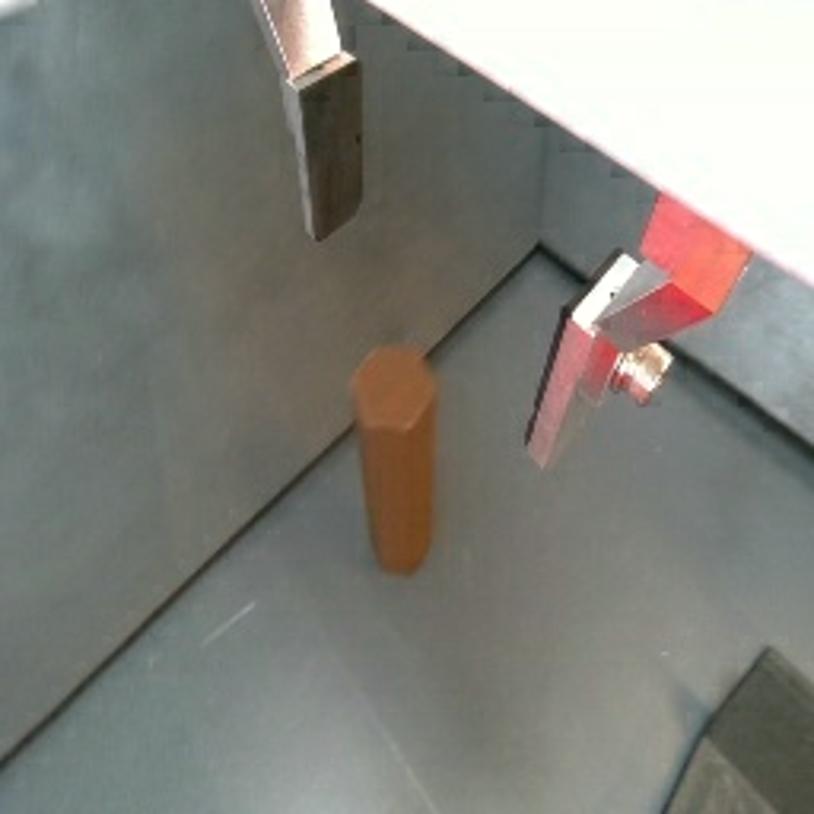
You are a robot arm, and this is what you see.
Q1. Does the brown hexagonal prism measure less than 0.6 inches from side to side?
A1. No

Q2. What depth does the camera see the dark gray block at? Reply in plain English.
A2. About 8.1 inches.

